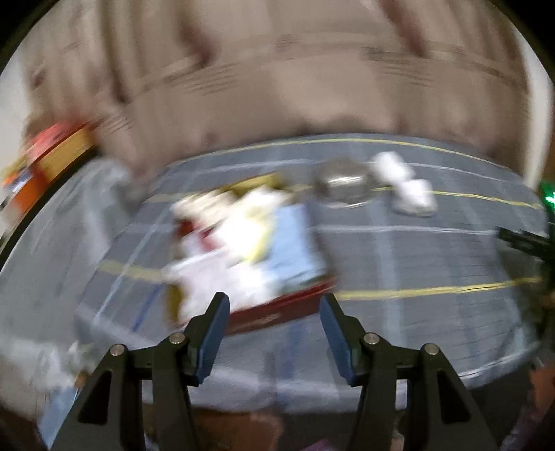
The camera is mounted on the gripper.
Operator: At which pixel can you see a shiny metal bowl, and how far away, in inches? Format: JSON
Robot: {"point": [342, 184], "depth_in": 12.9}
